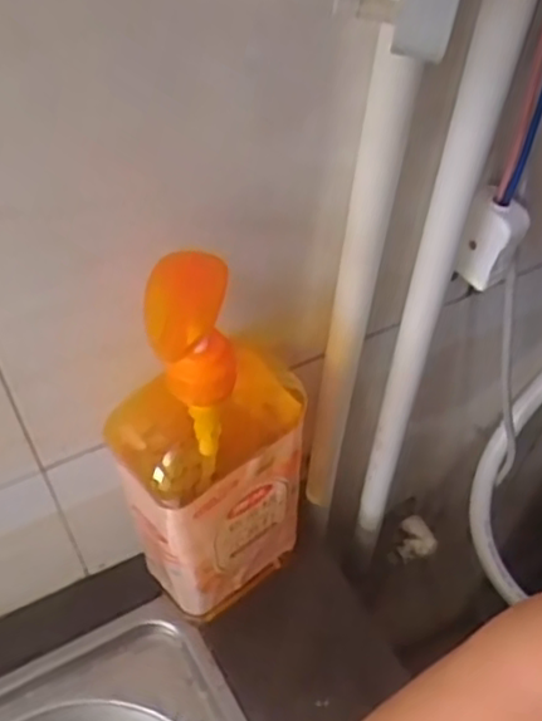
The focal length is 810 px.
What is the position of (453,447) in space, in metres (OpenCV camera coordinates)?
(0.167, 0.081, 0.738)

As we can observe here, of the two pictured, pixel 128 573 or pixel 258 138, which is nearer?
pixel 258 138

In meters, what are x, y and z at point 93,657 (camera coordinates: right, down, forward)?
(-0.123, 0.206, 0.542)

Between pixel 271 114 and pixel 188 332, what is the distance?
3.66 inches

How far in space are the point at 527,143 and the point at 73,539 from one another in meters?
0.352

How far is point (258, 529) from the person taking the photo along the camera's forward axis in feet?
1.551

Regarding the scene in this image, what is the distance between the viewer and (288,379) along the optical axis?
0.424 metres

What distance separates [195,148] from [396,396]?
232 mm

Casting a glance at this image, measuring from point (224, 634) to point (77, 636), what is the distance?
0.105 m

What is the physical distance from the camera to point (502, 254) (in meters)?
0.443

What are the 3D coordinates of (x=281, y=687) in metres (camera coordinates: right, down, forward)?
(0.007, 0.217, 0.513)

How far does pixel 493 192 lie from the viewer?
0.445 m

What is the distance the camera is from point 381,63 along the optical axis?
1.010 feet

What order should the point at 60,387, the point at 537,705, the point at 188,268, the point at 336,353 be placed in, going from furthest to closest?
the point at 336,353, the point at 60,387, the point at 188,268, the point at 537,705

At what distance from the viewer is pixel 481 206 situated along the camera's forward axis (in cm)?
44.5

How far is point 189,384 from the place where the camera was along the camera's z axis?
0.371 m

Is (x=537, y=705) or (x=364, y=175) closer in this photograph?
(x=537, y=705)

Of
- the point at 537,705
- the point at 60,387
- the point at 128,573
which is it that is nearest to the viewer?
the point at 537,705

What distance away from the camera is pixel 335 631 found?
54.2cm

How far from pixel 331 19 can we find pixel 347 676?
398 mm

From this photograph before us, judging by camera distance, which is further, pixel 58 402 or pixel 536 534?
pixel 536 534

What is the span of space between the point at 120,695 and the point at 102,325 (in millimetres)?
277

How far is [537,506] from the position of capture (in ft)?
3.383
